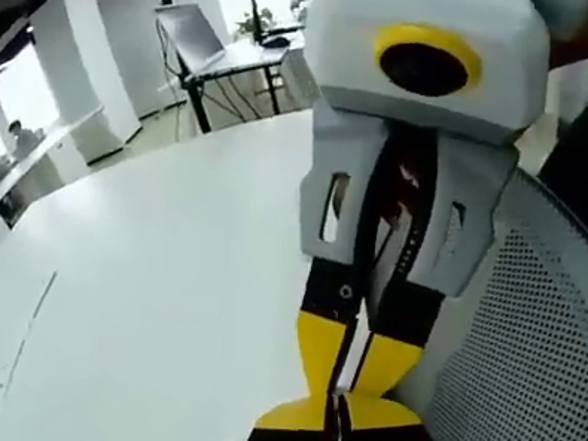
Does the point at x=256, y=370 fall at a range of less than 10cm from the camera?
no

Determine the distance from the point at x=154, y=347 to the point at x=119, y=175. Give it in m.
0.617m

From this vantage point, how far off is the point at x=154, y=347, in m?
0.314m

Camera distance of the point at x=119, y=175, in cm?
76.9cm

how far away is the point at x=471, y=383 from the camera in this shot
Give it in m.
0.185m

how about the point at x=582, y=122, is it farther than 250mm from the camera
no

